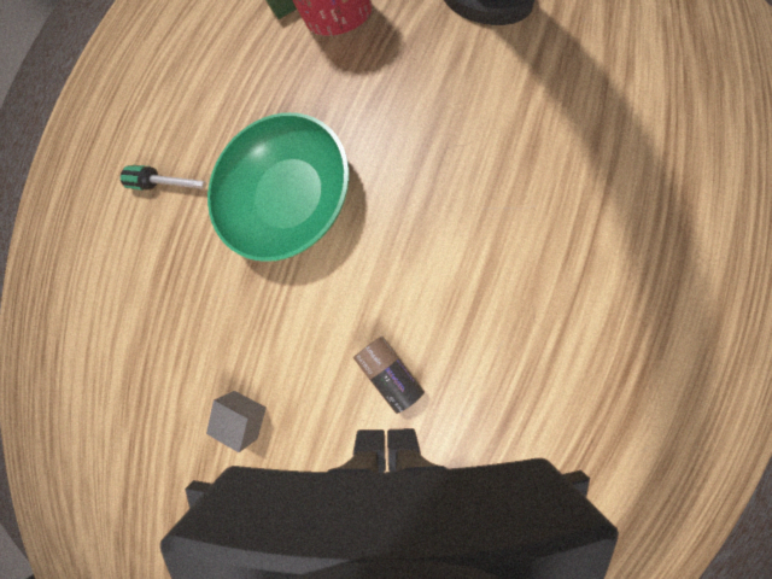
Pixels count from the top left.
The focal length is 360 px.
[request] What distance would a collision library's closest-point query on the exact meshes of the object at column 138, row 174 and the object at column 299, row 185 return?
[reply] 2.4 centimetres
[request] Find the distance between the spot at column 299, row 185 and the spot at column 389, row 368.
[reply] 15.4 centimetres
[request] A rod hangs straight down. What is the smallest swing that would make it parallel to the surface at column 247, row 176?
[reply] 58 deg
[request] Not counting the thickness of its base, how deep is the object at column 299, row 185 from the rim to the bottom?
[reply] 2.8 centimetres
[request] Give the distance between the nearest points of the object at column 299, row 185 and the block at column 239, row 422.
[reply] 11.2 centimetres
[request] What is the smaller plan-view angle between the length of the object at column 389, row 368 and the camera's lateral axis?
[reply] 53 deg
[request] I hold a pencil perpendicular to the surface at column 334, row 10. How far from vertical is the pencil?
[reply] 90 deg
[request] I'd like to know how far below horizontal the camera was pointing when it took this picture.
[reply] 82 deg
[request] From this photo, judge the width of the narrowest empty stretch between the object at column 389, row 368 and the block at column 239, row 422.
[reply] 9.1 centimetres
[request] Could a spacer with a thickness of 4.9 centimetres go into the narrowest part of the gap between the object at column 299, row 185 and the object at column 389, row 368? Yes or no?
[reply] yes
